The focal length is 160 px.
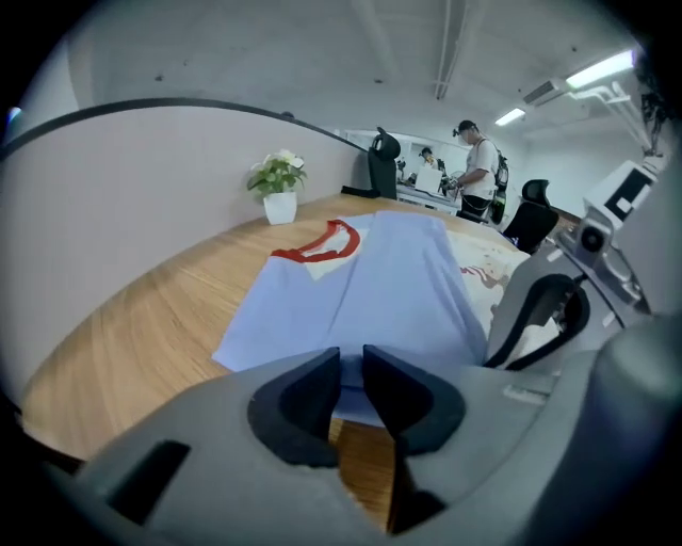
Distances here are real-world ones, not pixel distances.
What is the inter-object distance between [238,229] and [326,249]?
0.200 m

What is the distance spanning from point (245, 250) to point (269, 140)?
0.271 meters

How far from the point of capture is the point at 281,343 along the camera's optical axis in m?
0.112

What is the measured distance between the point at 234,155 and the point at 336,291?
323 mm

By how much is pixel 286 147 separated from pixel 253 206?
0.180 metres

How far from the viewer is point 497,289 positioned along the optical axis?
20.0cm

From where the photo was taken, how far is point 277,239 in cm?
26.6

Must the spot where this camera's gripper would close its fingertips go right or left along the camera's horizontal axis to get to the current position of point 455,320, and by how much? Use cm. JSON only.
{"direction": "right", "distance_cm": 10.1}

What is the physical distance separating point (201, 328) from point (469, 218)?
1685mm

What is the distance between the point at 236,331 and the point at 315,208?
415 millimetres

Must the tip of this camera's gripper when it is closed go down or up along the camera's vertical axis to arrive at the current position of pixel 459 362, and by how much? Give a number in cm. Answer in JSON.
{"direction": "down", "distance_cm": 2.9}

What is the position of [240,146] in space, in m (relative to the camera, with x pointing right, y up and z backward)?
(-0.208, 0.241, -0.232)

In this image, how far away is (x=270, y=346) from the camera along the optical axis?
109mm

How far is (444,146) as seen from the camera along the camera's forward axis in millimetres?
3381

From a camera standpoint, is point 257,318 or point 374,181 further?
point 374,181

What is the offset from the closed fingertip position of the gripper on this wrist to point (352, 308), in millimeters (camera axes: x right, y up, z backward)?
(-4, 18, -37)

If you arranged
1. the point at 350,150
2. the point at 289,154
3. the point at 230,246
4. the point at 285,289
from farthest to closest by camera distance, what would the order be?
the point at 350,150
the point at 289,154
the point at 230,246
the point at 285,289

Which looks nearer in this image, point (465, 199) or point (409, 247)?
point (409, 247)

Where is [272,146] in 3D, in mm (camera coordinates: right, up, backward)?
(-176, 290, -302)

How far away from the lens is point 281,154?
25.8cm

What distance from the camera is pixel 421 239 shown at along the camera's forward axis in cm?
29.9

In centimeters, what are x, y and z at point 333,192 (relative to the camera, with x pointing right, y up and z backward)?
(-6.4, 34.7, -67.4)

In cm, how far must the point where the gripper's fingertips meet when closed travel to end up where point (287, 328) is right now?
5.9

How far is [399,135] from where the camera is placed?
3.878m

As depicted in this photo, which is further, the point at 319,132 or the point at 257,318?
the point at 319,132

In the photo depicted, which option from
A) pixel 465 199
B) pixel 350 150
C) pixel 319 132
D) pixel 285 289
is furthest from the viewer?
pixel 465 199

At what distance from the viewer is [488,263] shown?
26.9 centimetres
